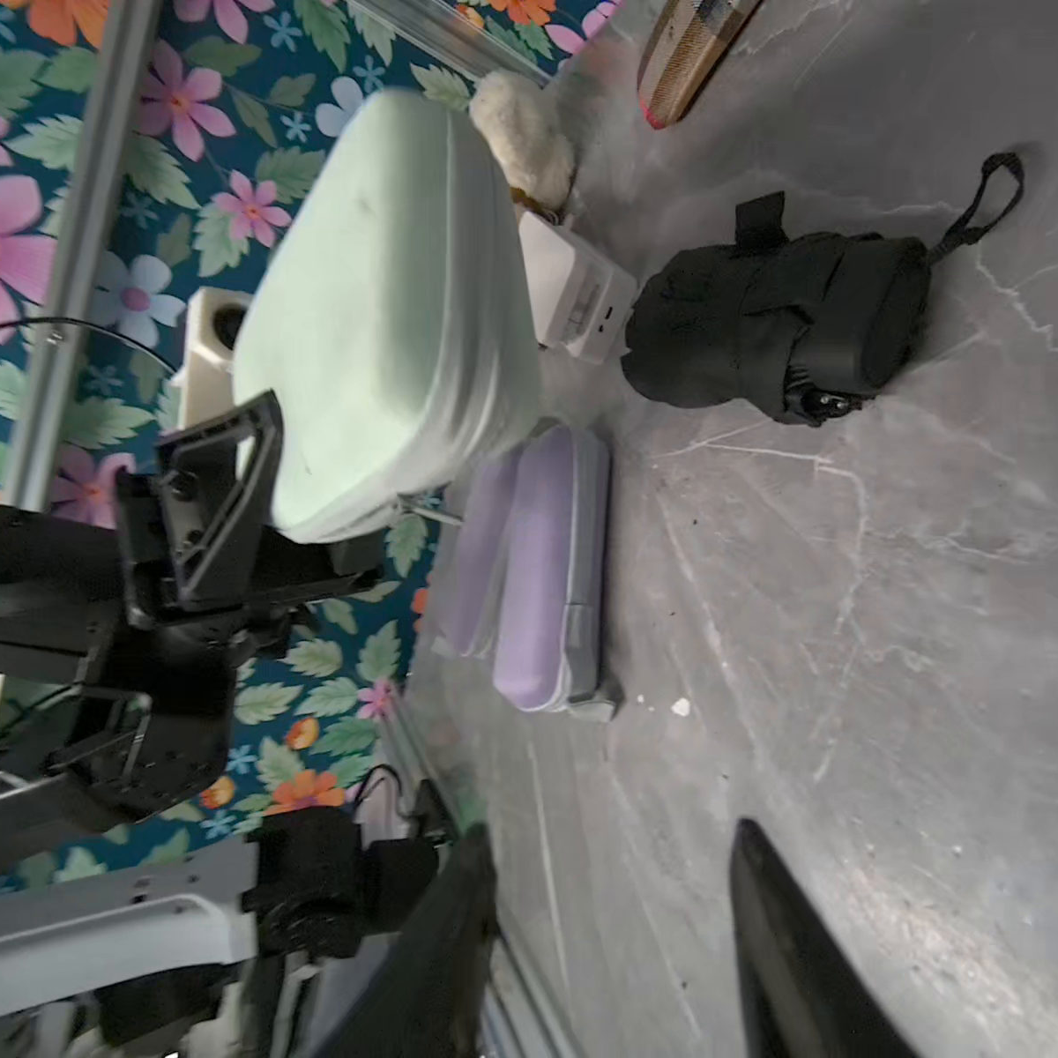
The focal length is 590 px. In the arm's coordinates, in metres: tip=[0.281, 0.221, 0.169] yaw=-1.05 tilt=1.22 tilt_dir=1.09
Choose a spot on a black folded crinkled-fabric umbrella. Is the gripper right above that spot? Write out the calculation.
Black folded crinkled-fabric umbrella: at (764, 311)
Going straight down, the gripper lands at: (1046, 843)
Error right in the picture ≈ -0.029 m
Error up in the picture ≈ 0.186 m
Picture right, in the arm's axes = (cos(yaw), sin(yaw)) = (cos(-1.05), sin(-1.05)) = (0.498, -0.867)
Picture up, in the arm's axes = (-sin(yaw), cos(yaw)) = (0.867, 0.498)
Move = error right * picture right + error up * picture up = -0.029 * (0.498, -0.867) + 0.186 * (0.867, 0.498) = (0.147, 0.118) m
New position = tip + move = (0.281, 0.221) + (0.147, 0.118) = (0.428, 0.339) m
Distance to move = sqrt(0.147^2 + 0.118^2) = 0.189 m
Lined up (within 0.02 m)? 0.189 >= 0.02, so no
